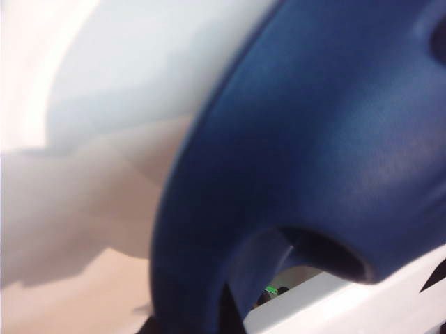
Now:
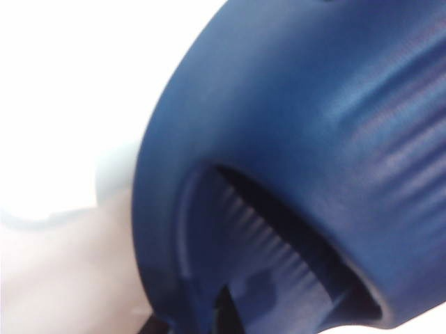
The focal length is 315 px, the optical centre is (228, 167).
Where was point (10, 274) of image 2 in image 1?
out of view
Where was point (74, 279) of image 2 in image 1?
out of view
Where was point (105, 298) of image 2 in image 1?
out of view
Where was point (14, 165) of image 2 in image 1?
out of view
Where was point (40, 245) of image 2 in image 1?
out of view
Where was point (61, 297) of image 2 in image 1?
out of view
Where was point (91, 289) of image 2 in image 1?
out of view
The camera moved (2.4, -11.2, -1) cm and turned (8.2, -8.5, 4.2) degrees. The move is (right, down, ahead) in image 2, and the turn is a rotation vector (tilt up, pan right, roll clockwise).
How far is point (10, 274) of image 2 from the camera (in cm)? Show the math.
In image 1: out of view, so can't triangulate
Estimated depth: about 11.2 cm
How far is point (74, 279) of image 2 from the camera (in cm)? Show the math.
In image 1: out of view, so can't triangulate
Estimated depth: about 11.9 cm
